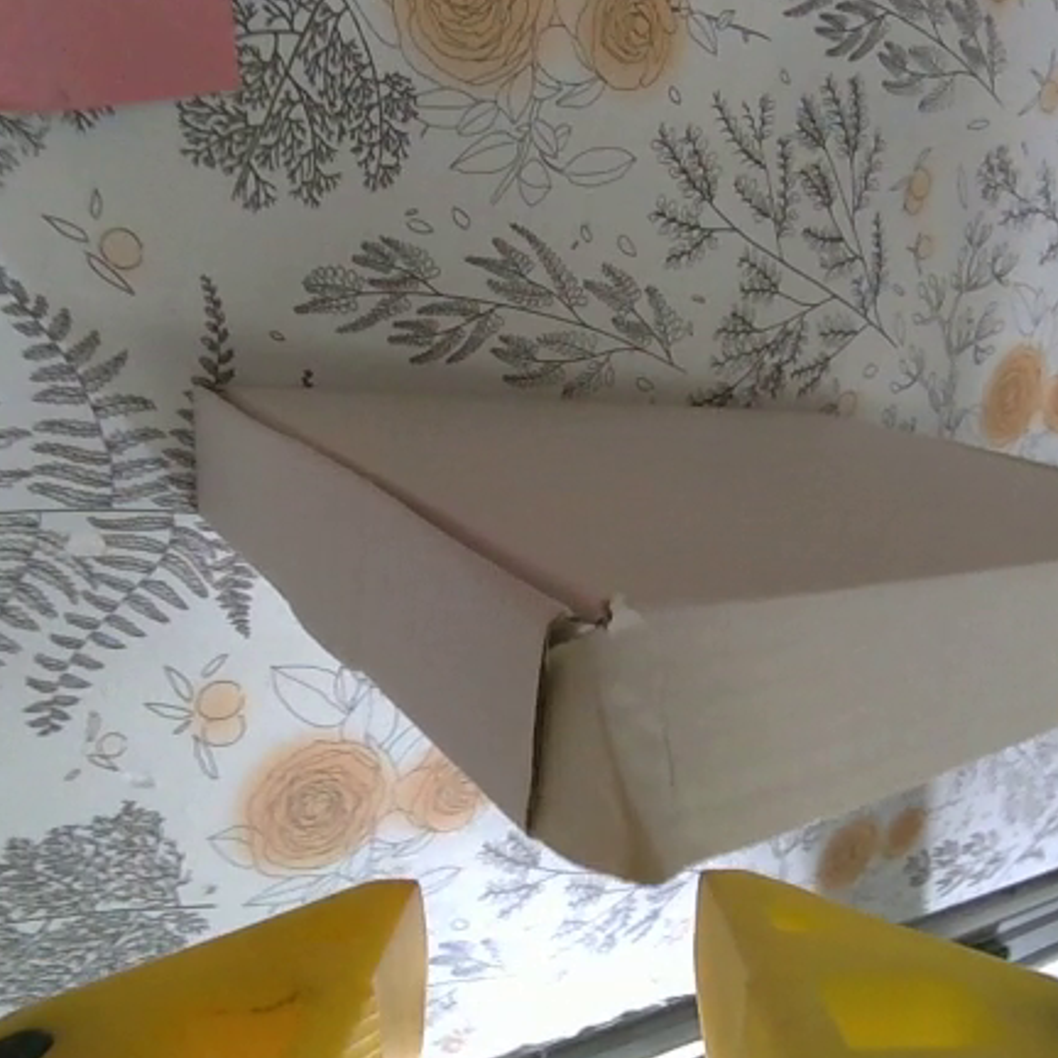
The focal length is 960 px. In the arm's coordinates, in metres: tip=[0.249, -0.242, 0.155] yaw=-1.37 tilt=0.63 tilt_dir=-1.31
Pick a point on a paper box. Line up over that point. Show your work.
Paper box: at (691, 633)
Spot straight below the gripper: (158, 525)
Offset right in the picture ≈ 0.019 m
Offset up in the picture ≈ 0.025 m, after correcting for the viewing angle (in raw pixels, the point is below the landing spot)
Picture right, in the arm's axes = (cos(yaw), sin(yaw)) = (cos(-1.37), sin(-1.37)) = (0.199, -0.980)
Picture up, in the arm's axes = (-sin(yaw), cos(yaw)) = (0.980, 0.199)
Move = offset right * picture right + offset up * picture up = 0.019 * (0.199, -0.980) + 0.025 * (0.980, 0.199) = (0.028, -0.014) m
Goal = tip + move = (0.249, -0.242) + (0.028, -0.014) = (0.277, -0.256) m
Distance to move = sqrt(0.028^2 + (-0.014)^2) = 0.031 m
Lined up already (within 0.02 m)? 0.031 >= 0.02, so no
